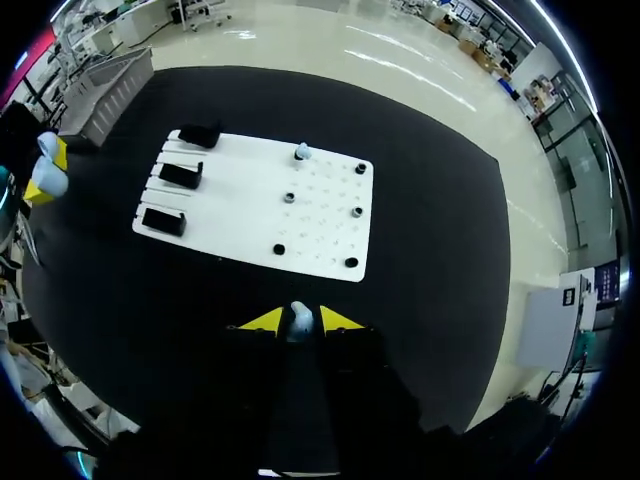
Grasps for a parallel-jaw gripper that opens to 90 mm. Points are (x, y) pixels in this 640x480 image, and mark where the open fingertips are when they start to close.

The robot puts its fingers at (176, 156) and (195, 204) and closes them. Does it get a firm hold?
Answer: Yes

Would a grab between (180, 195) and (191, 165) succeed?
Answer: Yes

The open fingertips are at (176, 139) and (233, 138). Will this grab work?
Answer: Yes

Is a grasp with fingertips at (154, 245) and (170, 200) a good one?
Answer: Yes

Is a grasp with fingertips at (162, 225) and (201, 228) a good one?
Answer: No

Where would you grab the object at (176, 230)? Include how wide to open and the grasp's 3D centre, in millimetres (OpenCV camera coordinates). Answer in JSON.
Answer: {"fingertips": [[163, 242], [172, 207]], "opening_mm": 42, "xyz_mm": [-164, -10, 208]}

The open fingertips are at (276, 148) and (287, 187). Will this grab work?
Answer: No

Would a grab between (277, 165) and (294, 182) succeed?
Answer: No

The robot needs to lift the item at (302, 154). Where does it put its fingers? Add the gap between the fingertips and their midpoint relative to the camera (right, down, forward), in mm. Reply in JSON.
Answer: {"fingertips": [[294, 151], [309, 174]], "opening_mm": 36, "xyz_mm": [-8, -87, 248]}

